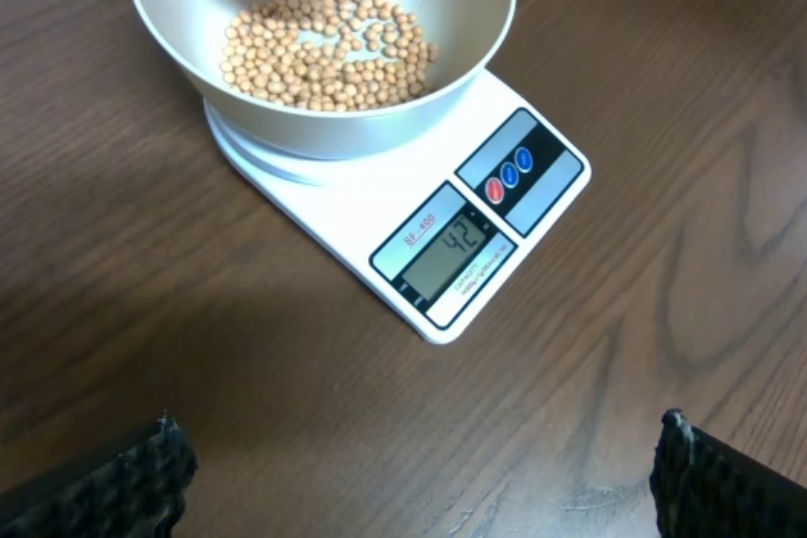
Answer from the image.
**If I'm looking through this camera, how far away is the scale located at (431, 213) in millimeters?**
273 millimetres

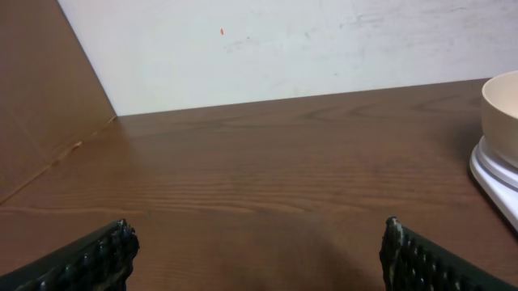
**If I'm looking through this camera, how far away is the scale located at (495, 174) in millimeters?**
267 millimetres

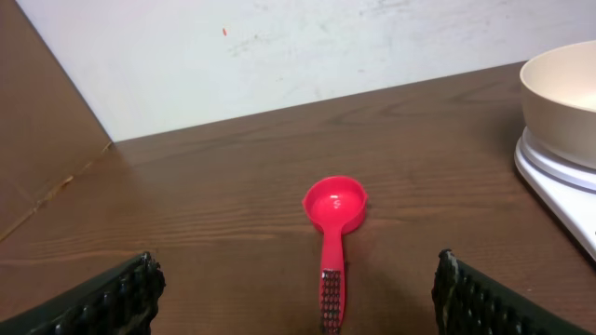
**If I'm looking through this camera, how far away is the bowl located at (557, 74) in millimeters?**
305 millimetres

